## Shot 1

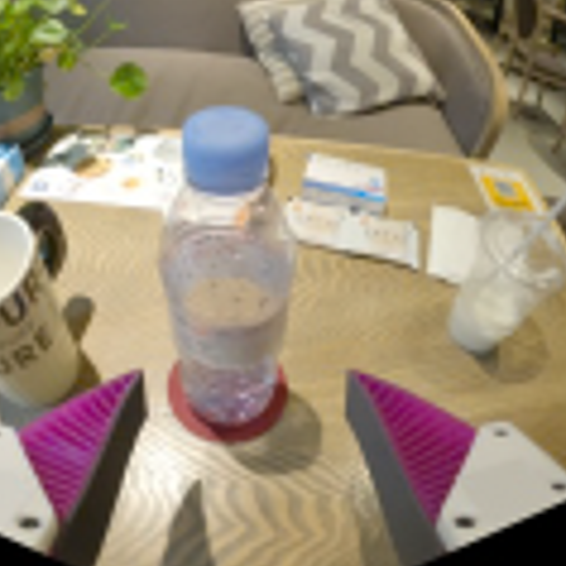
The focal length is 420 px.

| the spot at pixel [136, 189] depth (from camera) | 45.2 cm |
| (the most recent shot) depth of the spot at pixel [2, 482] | 7.1 cm |
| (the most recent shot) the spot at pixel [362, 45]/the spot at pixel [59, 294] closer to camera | The spot at pixel [59, 294] |
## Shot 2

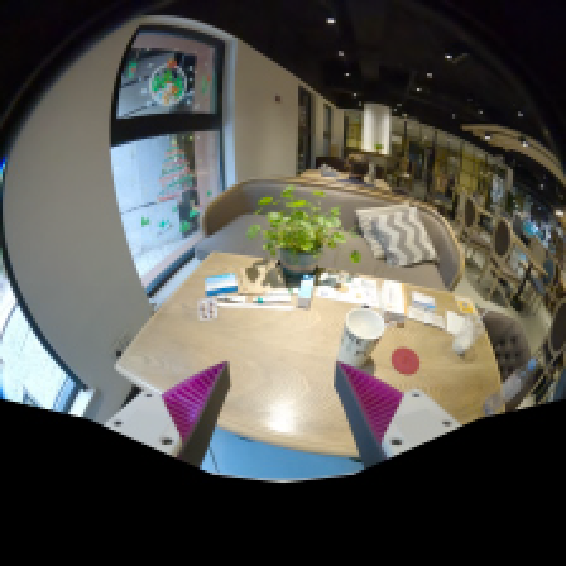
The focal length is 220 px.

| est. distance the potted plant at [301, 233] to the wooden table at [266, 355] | 36.8 cm |
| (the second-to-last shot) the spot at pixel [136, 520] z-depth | 23.8 cm |
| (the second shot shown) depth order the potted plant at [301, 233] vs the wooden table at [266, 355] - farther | The potted plant |
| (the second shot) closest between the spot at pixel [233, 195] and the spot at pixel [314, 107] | The spot at pixel [233, 195] |
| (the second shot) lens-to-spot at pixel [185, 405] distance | 8.8 cm |
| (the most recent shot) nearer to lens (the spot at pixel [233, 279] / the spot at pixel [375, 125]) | The spot at pixel [233, 279] |
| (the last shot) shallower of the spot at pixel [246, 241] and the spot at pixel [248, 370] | The spot at pixel [248, 370] |
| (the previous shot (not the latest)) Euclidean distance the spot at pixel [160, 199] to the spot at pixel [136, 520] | 33.2 cm |
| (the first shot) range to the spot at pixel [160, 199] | 44.3 cm |
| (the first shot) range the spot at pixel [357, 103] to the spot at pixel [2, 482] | 114.0 cm |
